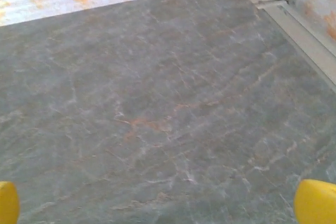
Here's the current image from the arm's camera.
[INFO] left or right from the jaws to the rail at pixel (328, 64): right
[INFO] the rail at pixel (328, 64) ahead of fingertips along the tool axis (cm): 24.2
